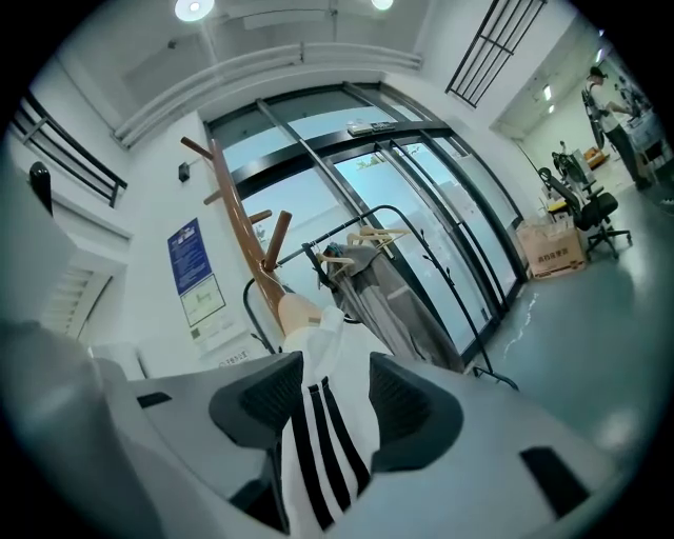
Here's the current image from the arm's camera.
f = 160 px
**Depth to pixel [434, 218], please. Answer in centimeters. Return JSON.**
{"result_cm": 136}

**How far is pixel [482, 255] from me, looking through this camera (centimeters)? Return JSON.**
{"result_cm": 128}

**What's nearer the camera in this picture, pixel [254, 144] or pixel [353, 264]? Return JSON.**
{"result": "pixel [353, 264]"}

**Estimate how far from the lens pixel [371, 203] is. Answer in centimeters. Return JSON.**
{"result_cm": 132}

